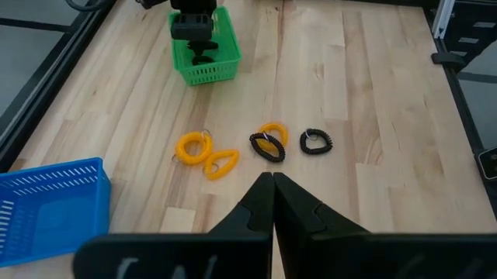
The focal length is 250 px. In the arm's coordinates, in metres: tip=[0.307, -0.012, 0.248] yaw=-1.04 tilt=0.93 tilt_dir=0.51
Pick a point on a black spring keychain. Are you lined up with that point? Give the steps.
Black spring keychain: pixel (311, 132)
Where the gripper would land if lowered vertically: (254, 266)
Error right in the picture ~ 0.096 m
Error up in the picture ~ 0.199 m
Picture right, in the arm's axes = (cos(yaw), sin(yaw)) = (cos(-1.04), sin(-1.04)) = (0.506, -0.862)
Picture up, in the arm's axes = (-sin(yaw), cos(yaw)) = (0.862, 0.506)
Move = error right * picture right + error up * picture up = 0.096 * (0.506, -0.862) + 0.199 * (0.862, 0.506) = (0.220, 0.018) m
New position = tip + move = (0.307, -0.012) + (0.220, 0.018) = (0.527, 0.006) m
Length of the move = sqrt(0.220**2 + 0.018**2) = 0.221 m
Lined up (within 0.02 m)? 0.221 >= 0.02, so no
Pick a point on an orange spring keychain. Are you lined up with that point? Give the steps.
Orange spring keychain: pixel (196, 136)
Where the gripper would land if lowered vertically: (254, 266)
Error right in the picture ~ -0.091 m
Error up in the picture ~ 0.182 m
Picture right, in the arm's axes = (cos(yaw), sin(yaw)) = (cos(-1.04), sin(-1.04)) = (0.506, -0.862)
Picture up, in the arm's axes = (-sin(yaw), cos(yaw)) = (0.862, 0.506)
Move = error right * picture right + error up * picture up = -0.091 * (0.506, -0.862) + 0.182 * (0.862, 0.506) = (0.111, 0.171) m
New position = tip + move = (0.307, -0.012) + (0.111, 0.171) = (0.418, 0.159) m
Length of the move = sqrt(0.111**2 + 0.171**2) = 0.204 m
Lined up (within 0.02 m)? 0.204 >= 0.02, so no
